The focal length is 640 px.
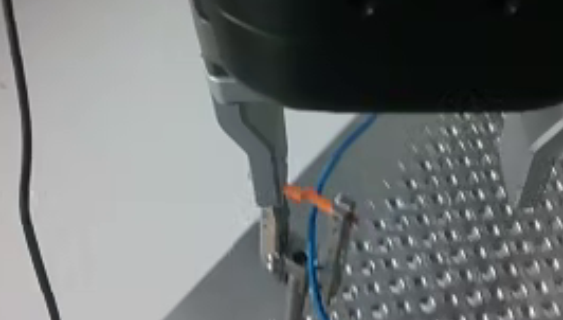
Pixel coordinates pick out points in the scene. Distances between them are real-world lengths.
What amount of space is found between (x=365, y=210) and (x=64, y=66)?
24.1cm

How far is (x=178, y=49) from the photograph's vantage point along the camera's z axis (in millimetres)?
500

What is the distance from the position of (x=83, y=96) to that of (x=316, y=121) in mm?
161

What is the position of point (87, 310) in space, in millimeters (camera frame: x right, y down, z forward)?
(-102, 80, 356)

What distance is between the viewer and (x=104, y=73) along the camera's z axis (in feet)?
1.566

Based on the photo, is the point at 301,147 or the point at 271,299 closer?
the point at 271,299

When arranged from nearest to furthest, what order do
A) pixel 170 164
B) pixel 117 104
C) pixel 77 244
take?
pixel 77 244 < pixel 170 164 < pixel 117 104

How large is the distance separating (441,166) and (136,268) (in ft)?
0.667

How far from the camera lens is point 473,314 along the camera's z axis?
1.160 feet

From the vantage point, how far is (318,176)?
0.412 meters

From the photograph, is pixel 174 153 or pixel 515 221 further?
pixel 174 153

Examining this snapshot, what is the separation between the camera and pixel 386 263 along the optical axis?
37.6 cm

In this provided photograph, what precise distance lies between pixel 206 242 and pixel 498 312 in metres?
0.174

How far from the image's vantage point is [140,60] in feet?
1.605

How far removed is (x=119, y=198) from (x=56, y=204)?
0.036m

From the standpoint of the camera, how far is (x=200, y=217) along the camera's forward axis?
1.302 feet

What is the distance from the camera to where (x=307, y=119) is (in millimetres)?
455

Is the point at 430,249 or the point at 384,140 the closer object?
the point at 430,249

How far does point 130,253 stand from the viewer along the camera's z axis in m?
0.380

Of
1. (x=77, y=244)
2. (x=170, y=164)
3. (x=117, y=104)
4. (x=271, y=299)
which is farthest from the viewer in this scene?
(x=117, y=104)

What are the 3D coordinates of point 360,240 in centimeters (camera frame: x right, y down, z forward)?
(4.8, 4.8, 38.4)

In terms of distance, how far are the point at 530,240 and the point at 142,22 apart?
33.3cm

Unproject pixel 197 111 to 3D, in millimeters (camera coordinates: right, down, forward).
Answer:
(-58, -34, 457)
